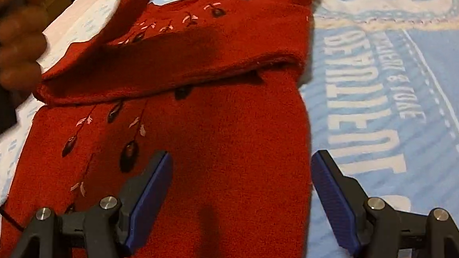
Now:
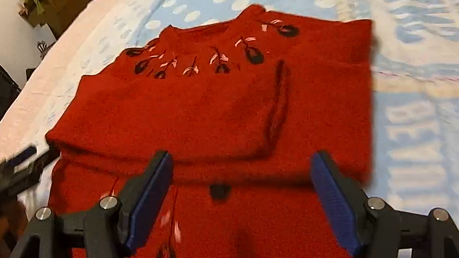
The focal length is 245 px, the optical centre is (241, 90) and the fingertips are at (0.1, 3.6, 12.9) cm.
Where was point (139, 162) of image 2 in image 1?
[114, 95]
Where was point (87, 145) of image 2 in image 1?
[68, 90]
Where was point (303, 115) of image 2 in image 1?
[254, 44]
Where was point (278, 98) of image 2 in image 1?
[235, 36]
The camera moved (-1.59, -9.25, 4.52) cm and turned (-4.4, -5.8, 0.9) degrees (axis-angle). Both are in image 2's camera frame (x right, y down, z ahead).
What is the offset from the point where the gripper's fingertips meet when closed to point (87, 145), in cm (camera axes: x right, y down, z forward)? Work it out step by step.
Same point in image 1: (68, 90)
Lens distortion: too large to triangulate
Estimated depth ≈ 25.2 cm
Right of the camera ≈ -19.0 cm
Down from the camera ≈ 6.8 cm
From the fingertips = (right, down, depth) - fingertips = (-19.0, 6.8, 25.2) - (0.1, 3.6, 12.9) = (-19.1, 3.2, 12.3) cm
Between the fingers? no
